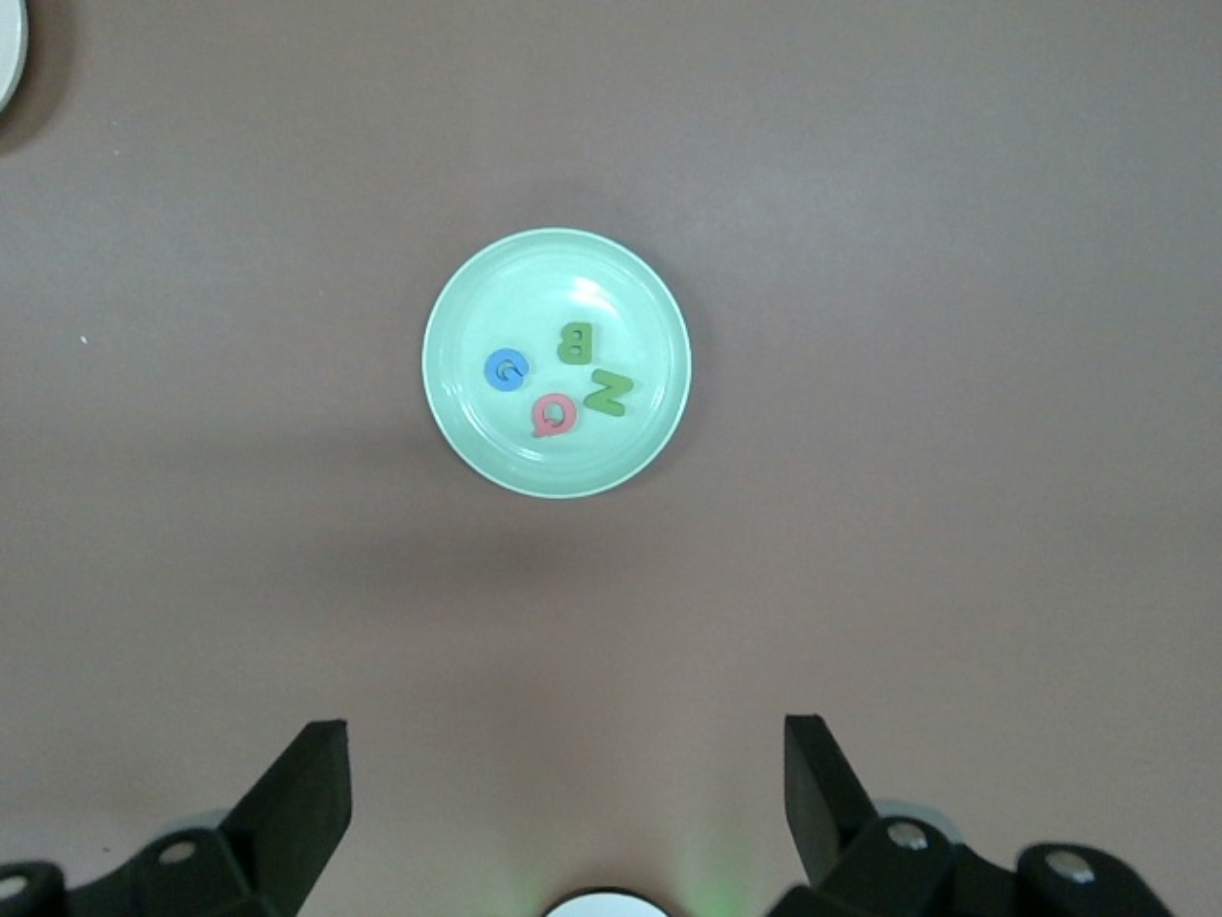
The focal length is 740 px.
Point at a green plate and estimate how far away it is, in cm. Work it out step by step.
Pixel: (558, 352)
Opposite edges: (422, 363), (690, 363)
Span in pixels = 690 - 422 = 268 px
Real span ≈ 19.8 cm
Depth = focal length × real span / span in pixels = 740 × 19.8 / 268 = 54.7 cm
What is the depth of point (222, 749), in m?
0.64
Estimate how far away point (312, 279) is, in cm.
56.1
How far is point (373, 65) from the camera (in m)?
0.53
